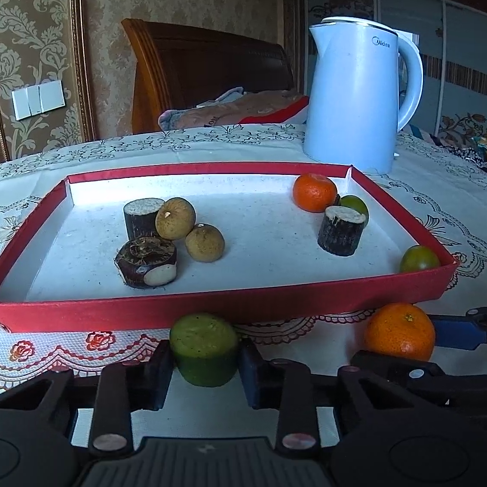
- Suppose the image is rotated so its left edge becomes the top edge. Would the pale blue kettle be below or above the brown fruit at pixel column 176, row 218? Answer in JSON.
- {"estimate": "below"}
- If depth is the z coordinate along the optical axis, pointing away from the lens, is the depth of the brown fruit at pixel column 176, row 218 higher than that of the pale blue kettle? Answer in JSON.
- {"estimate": "no"}
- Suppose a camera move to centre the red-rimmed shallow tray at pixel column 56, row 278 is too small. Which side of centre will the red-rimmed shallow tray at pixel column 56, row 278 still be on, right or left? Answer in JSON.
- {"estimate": "left"}
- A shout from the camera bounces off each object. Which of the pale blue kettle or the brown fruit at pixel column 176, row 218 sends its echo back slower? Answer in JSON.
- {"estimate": "the pale blue kettle"}
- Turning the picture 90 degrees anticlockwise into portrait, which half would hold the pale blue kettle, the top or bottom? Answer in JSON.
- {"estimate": "top"}
